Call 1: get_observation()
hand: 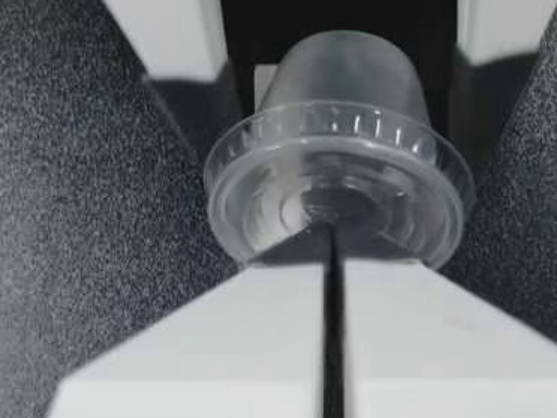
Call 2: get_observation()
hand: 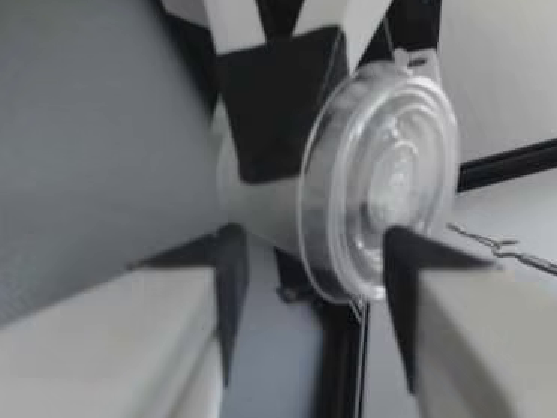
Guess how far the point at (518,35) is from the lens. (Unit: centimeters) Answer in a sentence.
The depth is 81.9 cm.
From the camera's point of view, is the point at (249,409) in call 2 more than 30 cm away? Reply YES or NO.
YES.
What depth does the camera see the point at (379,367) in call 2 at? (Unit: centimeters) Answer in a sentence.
The camera is 71.8 cm from the point at (379,367) in call 2.
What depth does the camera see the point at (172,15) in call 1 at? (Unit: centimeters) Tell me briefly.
12.7 cm or so.
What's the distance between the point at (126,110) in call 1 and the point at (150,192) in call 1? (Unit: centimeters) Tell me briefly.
Around 1.8 cm.
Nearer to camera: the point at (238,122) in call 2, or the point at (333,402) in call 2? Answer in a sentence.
The point at (238,122) in call 2 is closer to the camera.
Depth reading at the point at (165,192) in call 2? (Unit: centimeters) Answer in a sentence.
The point at (165,192) in call 2 sits about 52.4 cm away.
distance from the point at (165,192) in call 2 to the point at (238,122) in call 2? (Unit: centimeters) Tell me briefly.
approx 38.5 cm
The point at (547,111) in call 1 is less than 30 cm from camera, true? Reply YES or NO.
YES.
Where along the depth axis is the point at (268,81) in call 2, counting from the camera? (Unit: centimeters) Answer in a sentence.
I'd say 14.4 cm.
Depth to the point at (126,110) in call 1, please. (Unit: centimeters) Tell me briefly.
Roughly 19.2 cm.
